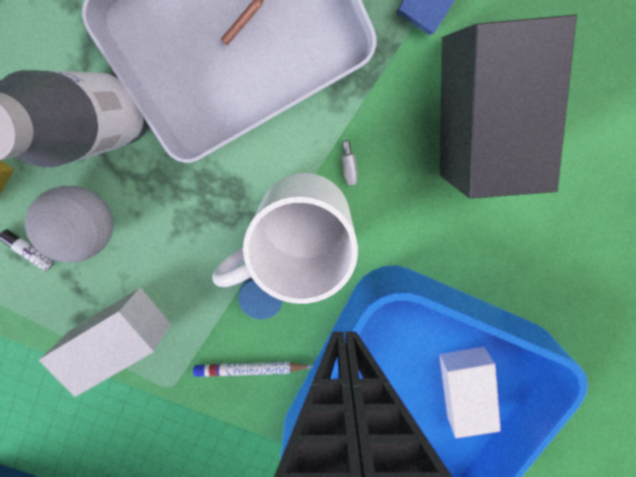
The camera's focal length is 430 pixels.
> How far is the cylinder displaced sideways from the gripper fingers (inches)?
Left by 2.3 in.
> Which way and how far, on each of its three axes, should the hand travel to reach the tray at (218, 77) (inches)?
Left by 3.1 in; up by 3.5 in; forward by 7.8 in.
> Would you say the end effector should go up or down, in its camera view, to point directly at the box at (505, 105)?
Up.
